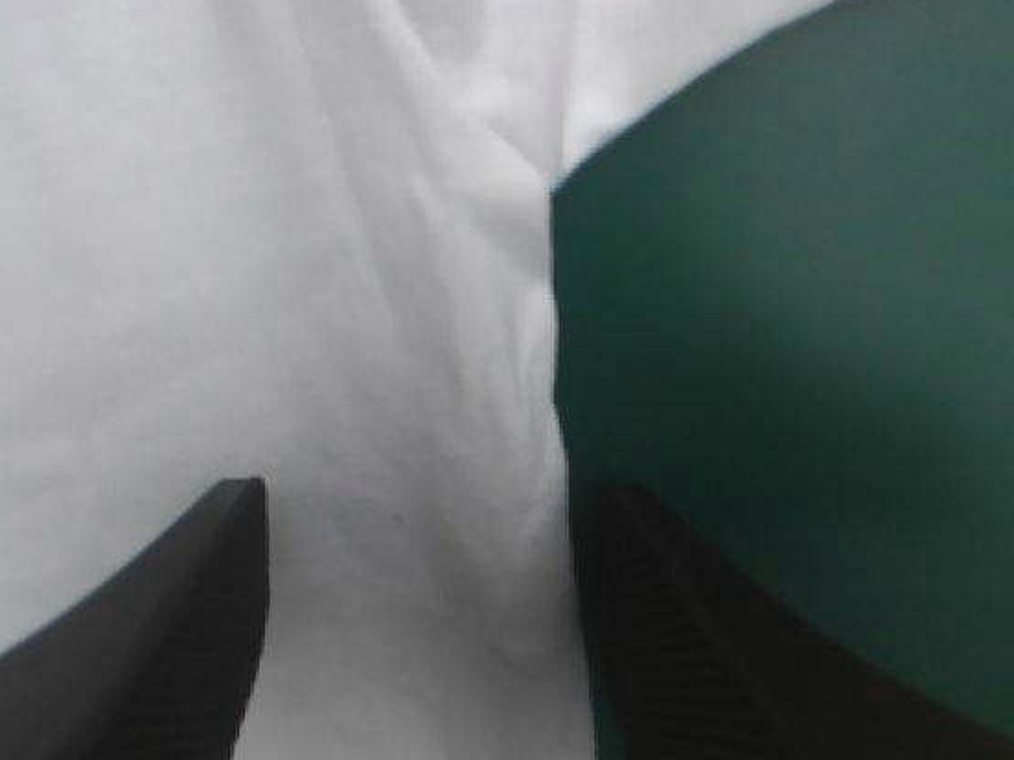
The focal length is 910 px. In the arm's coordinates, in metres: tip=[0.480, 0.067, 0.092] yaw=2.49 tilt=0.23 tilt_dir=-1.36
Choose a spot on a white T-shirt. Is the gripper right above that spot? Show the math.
White T-shirt: at (197, 177)
Going straight down, the gripper lands at: (437, 533)
Error right in the picture ≈ -0.033 m
Error up in the picture ≈ 0.048 m
Picture right, in the arm's axes = (cos(yaw), sin(yaw)) = (cos(2.49), sin(2.49)) = (-0.795, 0.606)
Picture up, in the arm's axes = (-sin(yaw), cos(yaw)) = (-0.606, -0.795)
Move = error right × picture right + error up × picture up = -0.033 × (-0.795, 0.606) + 0.048 × (-0.606, -0.795) = (-0.003, -0.058) m
New position = tip + move = (0.480, 0.067) + (-0.003, -0.058) = (0.477, 0.009) m
Distance to move = √((-0.003)² + (-0.058)²) = 0.058 m
Lined up (within 0.02 m)? 0.058 ≥ 0.02, so no
